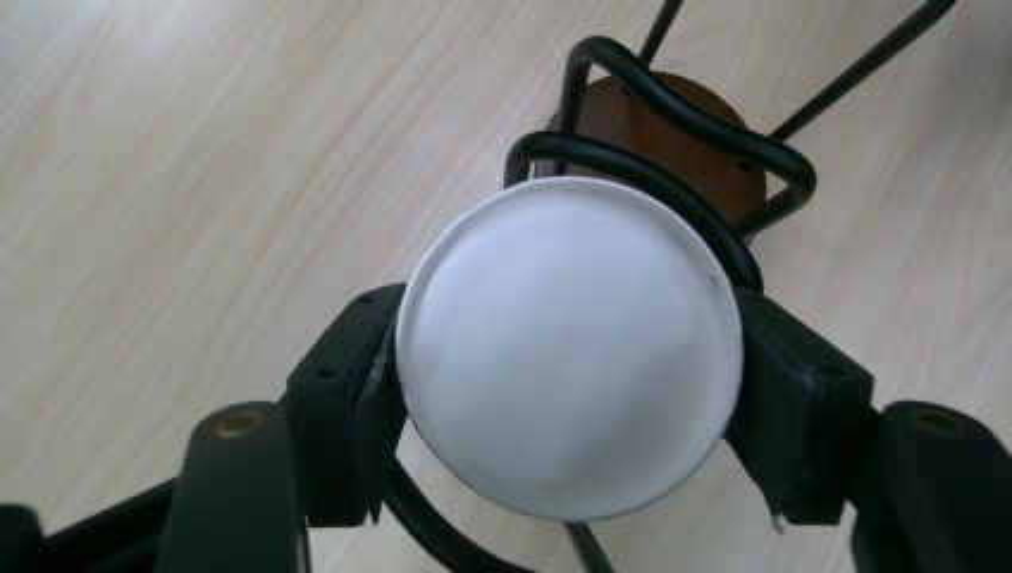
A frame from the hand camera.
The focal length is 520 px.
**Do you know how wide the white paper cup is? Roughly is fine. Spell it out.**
Five centimetres.

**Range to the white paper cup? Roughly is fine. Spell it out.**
Eight centimetres.

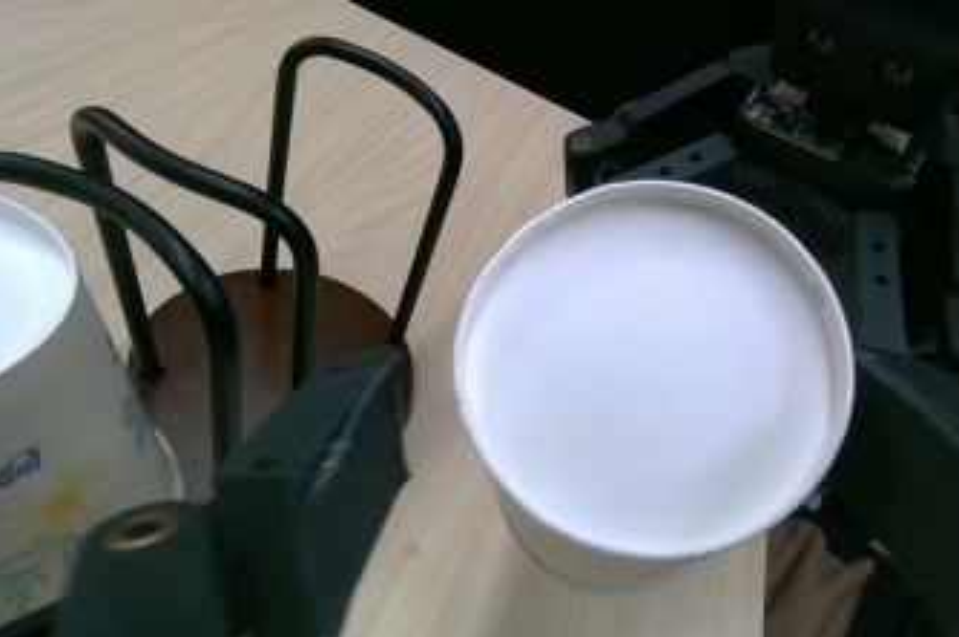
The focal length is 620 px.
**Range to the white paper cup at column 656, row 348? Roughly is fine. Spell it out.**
Nine centimetres.

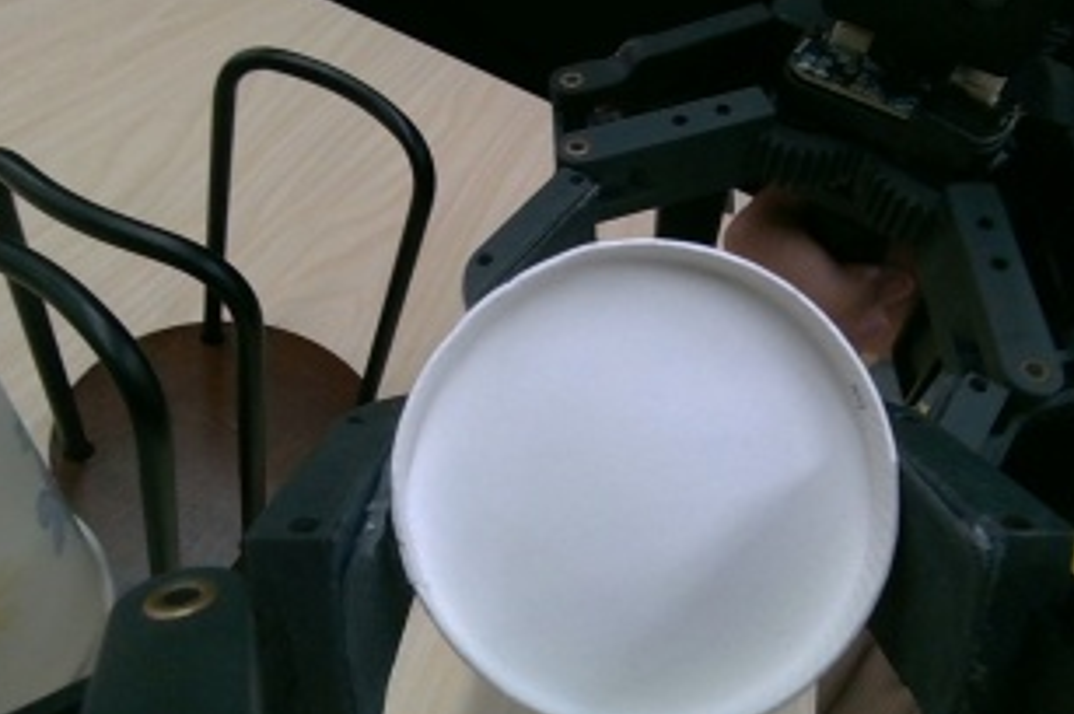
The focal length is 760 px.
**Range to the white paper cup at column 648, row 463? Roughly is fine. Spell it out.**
Eight centimetres.

